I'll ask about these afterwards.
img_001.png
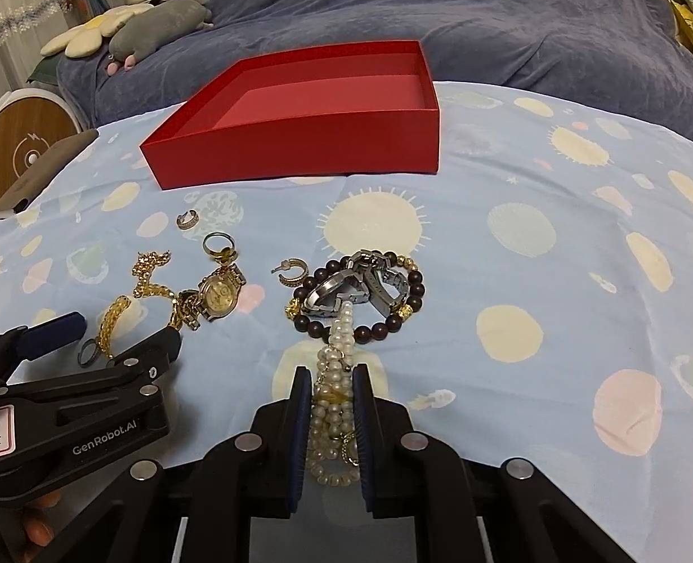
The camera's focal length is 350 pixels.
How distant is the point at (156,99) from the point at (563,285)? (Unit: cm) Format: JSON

{"estimate_cm": 112.6}

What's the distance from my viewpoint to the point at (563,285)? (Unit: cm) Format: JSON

{"estimate_cm": 16.8}

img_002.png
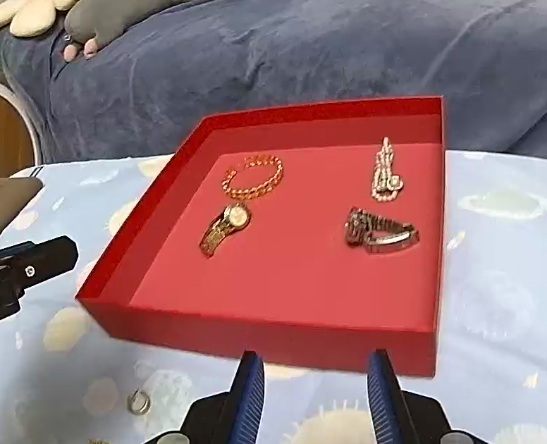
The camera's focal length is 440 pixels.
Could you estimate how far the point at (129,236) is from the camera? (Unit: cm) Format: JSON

{"estimate_cm": 33.8}

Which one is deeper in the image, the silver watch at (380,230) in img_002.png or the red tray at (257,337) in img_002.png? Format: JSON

{"estimate": "silver watch"}

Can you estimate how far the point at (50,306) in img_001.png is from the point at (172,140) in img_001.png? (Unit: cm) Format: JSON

{"estimate_cm": 16.8}

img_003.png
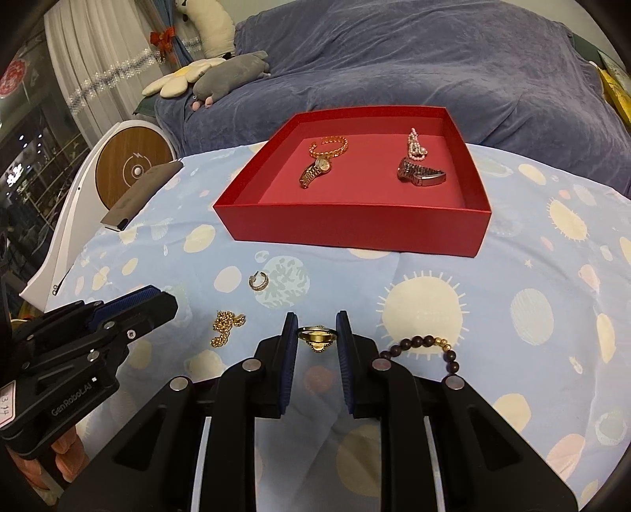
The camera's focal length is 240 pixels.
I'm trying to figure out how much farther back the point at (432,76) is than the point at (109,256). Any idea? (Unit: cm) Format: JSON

{"estimate_cm": 23.3}

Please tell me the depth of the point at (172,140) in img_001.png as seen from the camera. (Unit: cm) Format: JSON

{"estimate_cm": 23.3}

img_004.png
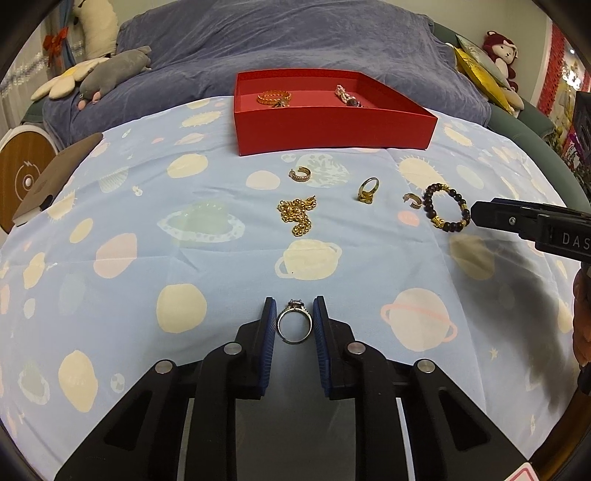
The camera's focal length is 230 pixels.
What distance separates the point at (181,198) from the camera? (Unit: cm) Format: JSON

{"estimate_cm": 17.8}

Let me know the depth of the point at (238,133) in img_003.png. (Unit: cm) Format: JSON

{"estimate_cm": 87.4}

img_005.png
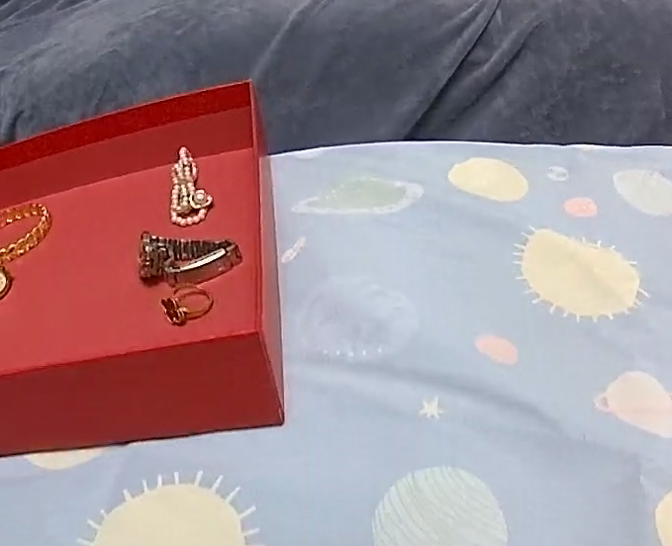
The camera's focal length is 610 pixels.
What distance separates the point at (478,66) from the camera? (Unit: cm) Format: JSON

{"estimate_cm": 76.0}

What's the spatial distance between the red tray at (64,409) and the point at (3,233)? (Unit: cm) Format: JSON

{"estimate_cm": 22.5}

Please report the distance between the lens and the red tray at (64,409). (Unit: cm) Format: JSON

{"estimate_cm": 21.0}

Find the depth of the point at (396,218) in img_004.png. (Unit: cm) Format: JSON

{"estimate_cm": 17.4}

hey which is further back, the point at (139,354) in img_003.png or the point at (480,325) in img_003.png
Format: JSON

{"estimate": "point at (139,354) in img_003.png"}

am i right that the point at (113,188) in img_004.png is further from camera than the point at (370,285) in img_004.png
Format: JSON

{"estimate": true}

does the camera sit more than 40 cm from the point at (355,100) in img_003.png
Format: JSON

{"estimate": true}

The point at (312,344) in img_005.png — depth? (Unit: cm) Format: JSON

{"estimate_cm": 25.9}

